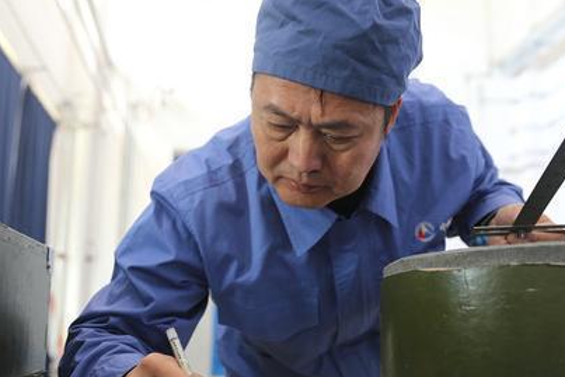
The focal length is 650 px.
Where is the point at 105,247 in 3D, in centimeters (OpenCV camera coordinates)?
(-127, 42, 461)

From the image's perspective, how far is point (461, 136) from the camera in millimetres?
1309

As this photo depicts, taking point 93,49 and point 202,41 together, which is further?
point 202,41

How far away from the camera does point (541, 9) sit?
12.6ft

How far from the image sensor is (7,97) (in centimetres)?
342

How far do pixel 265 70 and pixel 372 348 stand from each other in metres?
0.61

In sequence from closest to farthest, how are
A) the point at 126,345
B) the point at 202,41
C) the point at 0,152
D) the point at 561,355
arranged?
the point at 561,355, the point at 126,345, the point at 0,152, the point at 202,41

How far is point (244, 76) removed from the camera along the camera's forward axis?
431 cm

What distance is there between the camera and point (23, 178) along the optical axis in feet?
12.5

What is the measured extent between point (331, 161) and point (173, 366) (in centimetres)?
37

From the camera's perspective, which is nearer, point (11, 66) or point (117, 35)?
point (11, 66)

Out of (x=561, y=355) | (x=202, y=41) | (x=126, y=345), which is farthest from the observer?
(x=202, y=41)

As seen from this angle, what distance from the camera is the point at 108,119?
15.2 ft

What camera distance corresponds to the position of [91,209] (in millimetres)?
4585

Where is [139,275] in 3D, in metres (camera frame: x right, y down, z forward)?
(-0.23, 0.14, 1.05)

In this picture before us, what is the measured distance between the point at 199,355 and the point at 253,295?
3.31m

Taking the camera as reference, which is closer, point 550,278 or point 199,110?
point 550,278

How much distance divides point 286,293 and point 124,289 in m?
0.28

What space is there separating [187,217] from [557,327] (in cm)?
64

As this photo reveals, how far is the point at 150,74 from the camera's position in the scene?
4475mm

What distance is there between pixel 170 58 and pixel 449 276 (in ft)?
12.8

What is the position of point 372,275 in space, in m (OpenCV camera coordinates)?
(0.16, 0.15, 1.14)

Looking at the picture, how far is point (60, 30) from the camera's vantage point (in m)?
4.19
